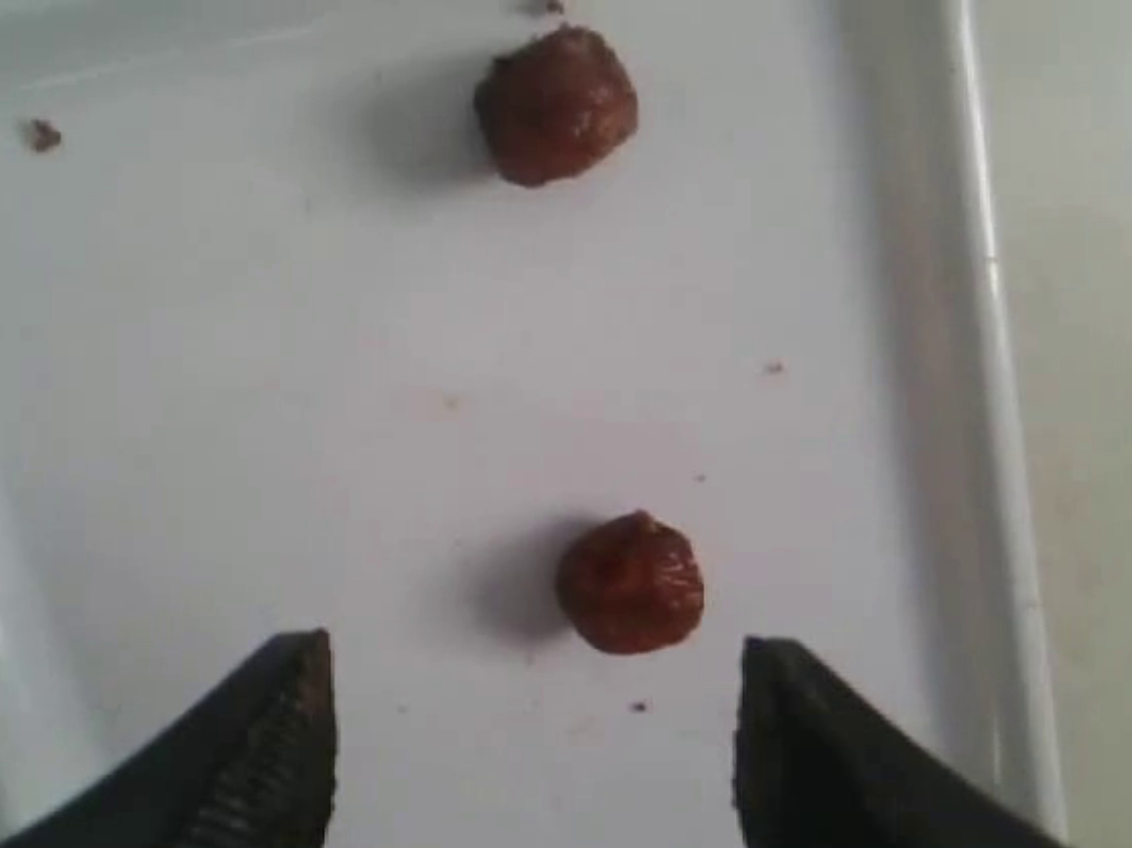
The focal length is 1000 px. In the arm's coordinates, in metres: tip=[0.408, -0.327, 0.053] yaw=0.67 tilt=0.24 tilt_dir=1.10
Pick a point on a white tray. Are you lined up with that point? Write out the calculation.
White tray: pixel (248, 366)
Where the gripper would land: (467, 526)
Gap right in the image ≈ -0.036 m
Gap up in the image ≈ 0.030 m
Image right, in the arm's axes = (cos(yaw), sin(yaw)) = (cos(0.67), sin(0.67)) = (0.784, 0.621)
Image up, in the arm's axes = (-sin(yaw), cos(yaw)) = (-0.621, 0.784)
Move = gap right × image right + gap up × image up = -0.036 × (0.784, 0.621) + 0.030 × (-0.621, 0.784) = (-0.047, 0.001) m
Target = tip + move = (0.408, -0.327) + (-0.047, 0.001) = (0.361, -0.326) m
Length of the move = √((-0.047)² + 0.001²) = 0.047 m
Lined up (within 0.02 m)? 0.047 ≥ 0.02, so no
